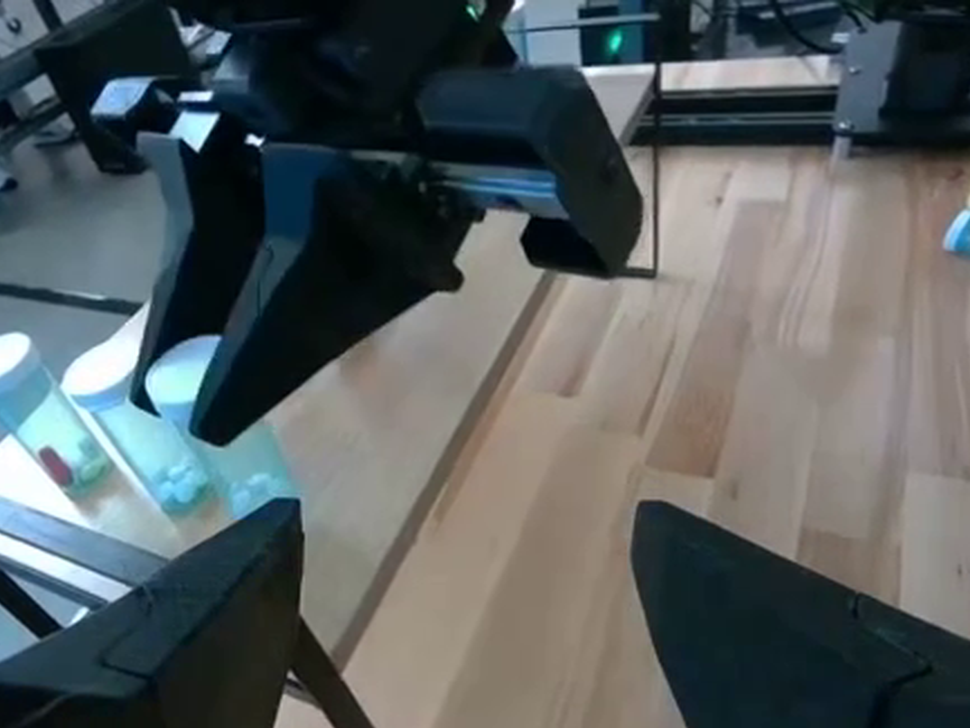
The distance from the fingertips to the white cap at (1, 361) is 8.1 inches.
